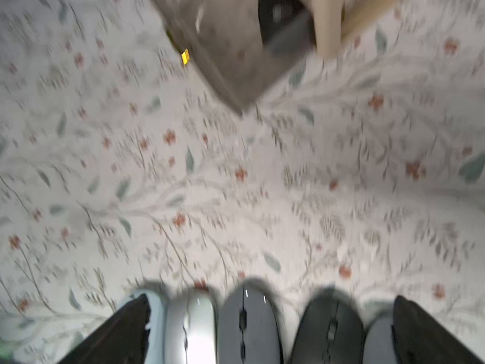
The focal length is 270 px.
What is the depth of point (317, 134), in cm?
29.4
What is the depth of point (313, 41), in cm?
30.4
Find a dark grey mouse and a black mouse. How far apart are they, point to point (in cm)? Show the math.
Dark grey mouse: at (250, 351), depth ≈ 24.2 cm
Black mouse: at (326, 354), depth ≈ 23.4 cm
Gap in the image plane ≈ 6.8 cm
Depth gap = 24.2 − 23.4 = 0.8 cm
Straight-line distance = √(gap in the image plane² + depth gap²) = √(6.8² + 0.8²) = 6.8 cm
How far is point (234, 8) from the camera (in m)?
0.35
